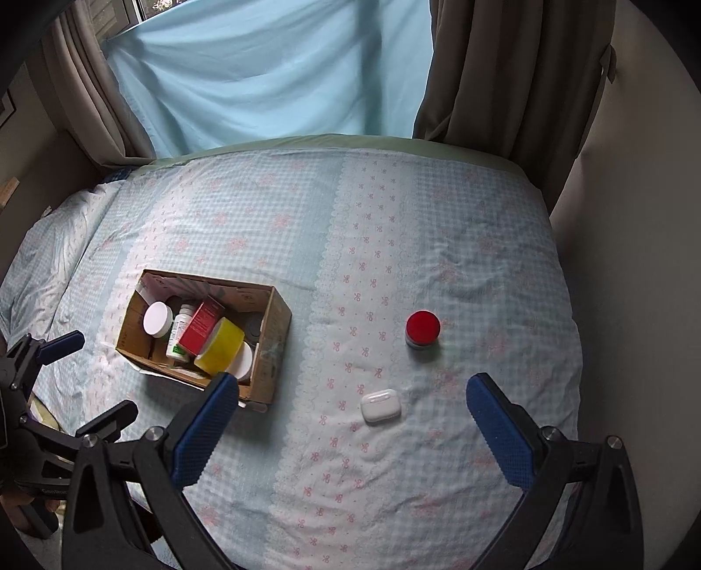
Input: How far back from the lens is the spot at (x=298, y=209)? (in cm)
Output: 52.1 cm
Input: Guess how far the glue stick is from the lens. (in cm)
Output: The camera can't see the glue stick from here.
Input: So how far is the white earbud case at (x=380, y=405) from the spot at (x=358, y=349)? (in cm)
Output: 9.1 cm
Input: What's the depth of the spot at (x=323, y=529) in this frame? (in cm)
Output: 27.5 cm
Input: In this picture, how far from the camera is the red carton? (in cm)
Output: 38.1 cm
